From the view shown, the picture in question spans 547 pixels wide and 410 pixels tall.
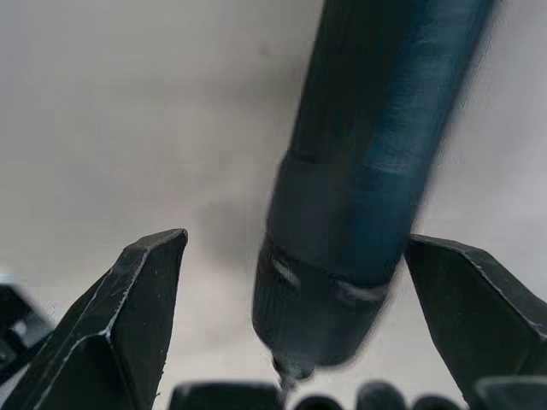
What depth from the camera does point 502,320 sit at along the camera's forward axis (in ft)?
0.210

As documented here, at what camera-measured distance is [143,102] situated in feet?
0.338

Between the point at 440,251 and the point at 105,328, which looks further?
the point at 440,251

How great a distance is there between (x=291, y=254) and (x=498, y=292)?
0.043m

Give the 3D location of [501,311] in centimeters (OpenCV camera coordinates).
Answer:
(4.3, 2.1, 6.4)

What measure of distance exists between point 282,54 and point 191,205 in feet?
0.182

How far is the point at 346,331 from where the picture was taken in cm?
8.5

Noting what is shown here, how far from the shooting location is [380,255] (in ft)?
0.255

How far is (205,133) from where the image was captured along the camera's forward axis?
10.6 cm

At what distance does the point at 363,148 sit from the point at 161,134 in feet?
0.217

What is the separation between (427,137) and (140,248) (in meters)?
0.069

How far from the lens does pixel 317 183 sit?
0.076 meters

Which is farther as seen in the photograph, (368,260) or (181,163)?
(181,163)

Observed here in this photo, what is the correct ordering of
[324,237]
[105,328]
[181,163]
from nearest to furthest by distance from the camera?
[105,328] → [324,237] → [181,163]

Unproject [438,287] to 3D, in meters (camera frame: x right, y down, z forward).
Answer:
(0.040, 0.021, 0.084)

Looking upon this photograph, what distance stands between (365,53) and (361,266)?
4.6 centimetres

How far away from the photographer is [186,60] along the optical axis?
0.098 m

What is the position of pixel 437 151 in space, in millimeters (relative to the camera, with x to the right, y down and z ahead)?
(36, -12, 76)

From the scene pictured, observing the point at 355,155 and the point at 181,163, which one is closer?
the point at 355,155

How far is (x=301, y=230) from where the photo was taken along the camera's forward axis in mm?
80

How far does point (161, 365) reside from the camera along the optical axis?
80mm

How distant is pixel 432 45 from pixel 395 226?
38 millimetres

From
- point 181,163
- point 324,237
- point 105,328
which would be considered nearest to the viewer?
point 105,328
